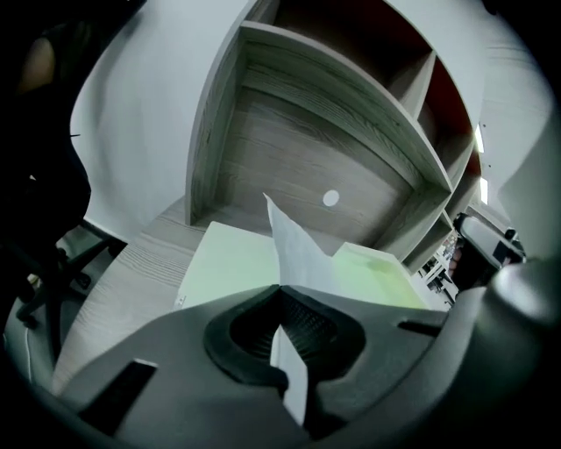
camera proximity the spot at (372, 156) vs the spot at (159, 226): The spot at (159, 226).
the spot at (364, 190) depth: 352 millimeters.
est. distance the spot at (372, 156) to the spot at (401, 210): 271 millimeters.
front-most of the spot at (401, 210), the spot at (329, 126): The spot at (329, 126).
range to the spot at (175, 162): 289 millimeters.
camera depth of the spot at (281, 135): 264 millimeters.
